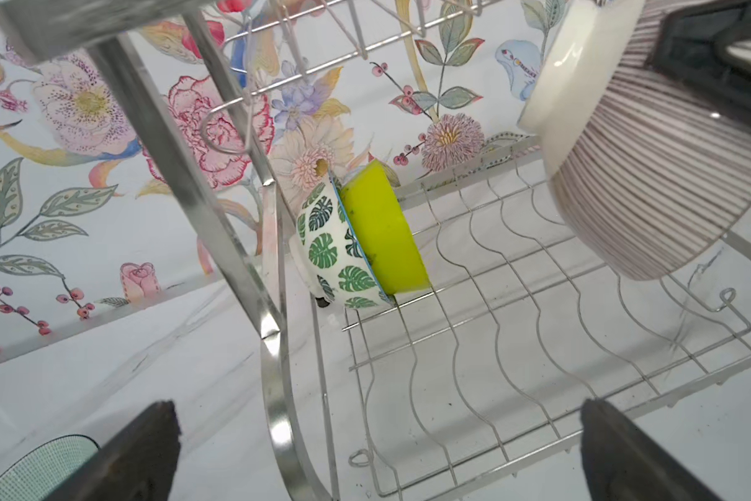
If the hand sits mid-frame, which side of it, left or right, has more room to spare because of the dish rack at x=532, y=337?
left
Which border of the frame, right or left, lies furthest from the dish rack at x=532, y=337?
left
